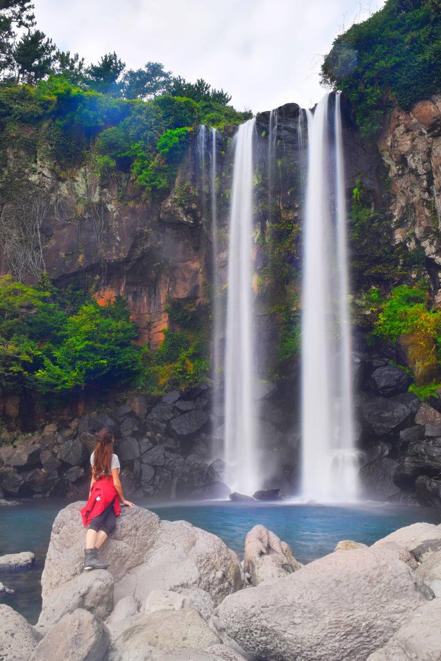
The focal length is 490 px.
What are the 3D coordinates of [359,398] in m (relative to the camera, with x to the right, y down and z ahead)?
(5.79, 2.83, 20.52)

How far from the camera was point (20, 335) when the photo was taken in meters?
23.6

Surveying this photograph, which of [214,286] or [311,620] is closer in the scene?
[311,620]

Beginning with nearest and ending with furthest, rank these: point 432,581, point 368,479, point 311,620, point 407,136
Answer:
1. point 311,620
2. point 432,581
3. point 368,479
4. point 407,136

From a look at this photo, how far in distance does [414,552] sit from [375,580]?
2676 mm

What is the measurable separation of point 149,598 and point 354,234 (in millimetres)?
21924

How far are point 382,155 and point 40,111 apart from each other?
20.1m

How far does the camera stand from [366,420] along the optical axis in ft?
62.5

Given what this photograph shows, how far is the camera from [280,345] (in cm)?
2445

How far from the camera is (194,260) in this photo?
2733 cm

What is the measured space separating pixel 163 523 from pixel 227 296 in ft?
65.1

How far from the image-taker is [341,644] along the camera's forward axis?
4.23m

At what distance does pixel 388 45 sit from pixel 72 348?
21258 mm

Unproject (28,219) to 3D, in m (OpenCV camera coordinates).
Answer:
(-10.93, -6.31, 28.09)

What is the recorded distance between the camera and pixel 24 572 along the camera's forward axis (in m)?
9.04

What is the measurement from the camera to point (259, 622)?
450 cm

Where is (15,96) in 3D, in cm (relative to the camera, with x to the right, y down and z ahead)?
(-1256, -1433, 3027)

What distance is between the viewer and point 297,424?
2200cm

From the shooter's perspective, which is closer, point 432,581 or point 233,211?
point 432,581

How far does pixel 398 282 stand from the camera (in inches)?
945

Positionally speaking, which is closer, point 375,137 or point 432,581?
point 432,581

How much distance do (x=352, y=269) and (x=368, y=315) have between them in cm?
260

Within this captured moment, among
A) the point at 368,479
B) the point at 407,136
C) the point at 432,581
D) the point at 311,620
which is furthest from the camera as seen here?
the point at 407,136
